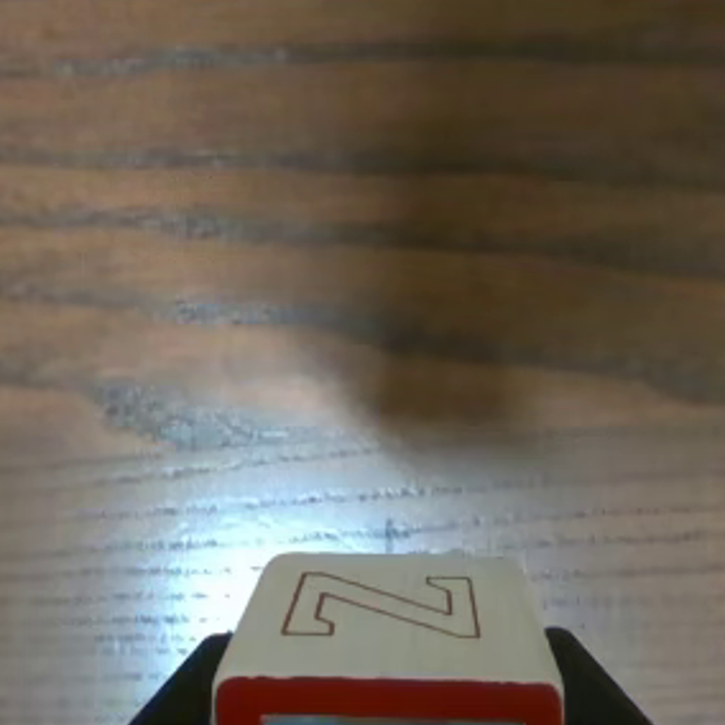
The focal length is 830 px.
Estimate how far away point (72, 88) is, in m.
0.13
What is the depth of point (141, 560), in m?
0.15
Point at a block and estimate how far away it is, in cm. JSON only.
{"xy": [389, 685], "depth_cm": 7.0}
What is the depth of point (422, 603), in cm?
8.5
